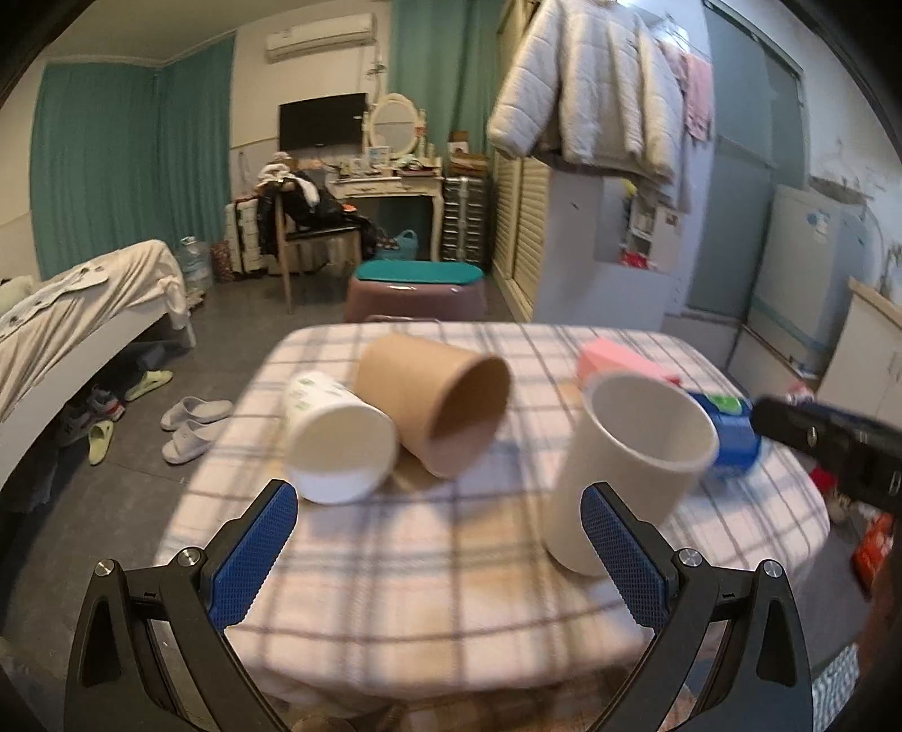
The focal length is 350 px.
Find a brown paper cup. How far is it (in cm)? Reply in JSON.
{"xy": [443, 394], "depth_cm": 18.7}
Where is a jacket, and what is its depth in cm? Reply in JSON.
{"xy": [637, 130], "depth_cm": 68.7}
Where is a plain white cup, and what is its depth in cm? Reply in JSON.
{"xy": [339, 441], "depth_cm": 19.4}
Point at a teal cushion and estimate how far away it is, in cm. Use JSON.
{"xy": [377, 270], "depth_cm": 79.2}
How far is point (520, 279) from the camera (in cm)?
179.1
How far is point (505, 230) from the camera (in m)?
1.939
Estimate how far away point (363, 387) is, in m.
0.235
